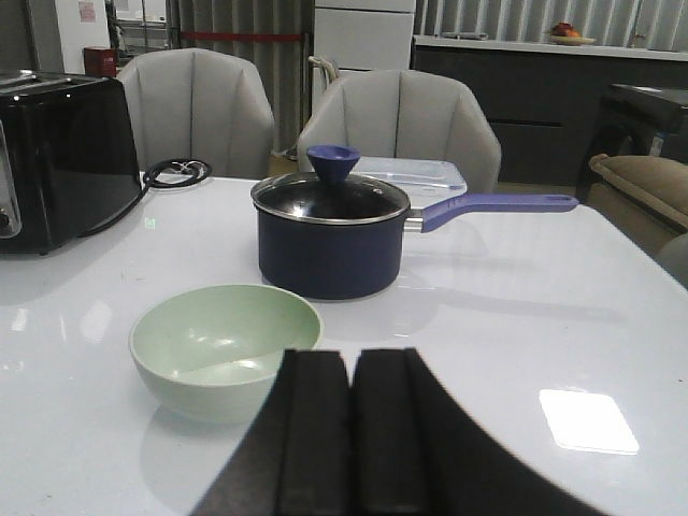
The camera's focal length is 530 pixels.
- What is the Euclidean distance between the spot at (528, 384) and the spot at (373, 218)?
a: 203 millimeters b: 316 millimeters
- a
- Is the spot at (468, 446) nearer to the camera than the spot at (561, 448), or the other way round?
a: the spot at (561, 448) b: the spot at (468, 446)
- b
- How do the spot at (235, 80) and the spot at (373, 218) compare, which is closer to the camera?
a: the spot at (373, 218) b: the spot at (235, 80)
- a
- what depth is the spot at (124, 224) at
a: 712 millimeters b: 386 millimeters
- a
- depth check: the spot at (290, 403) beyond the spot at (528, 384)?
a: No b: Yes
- a
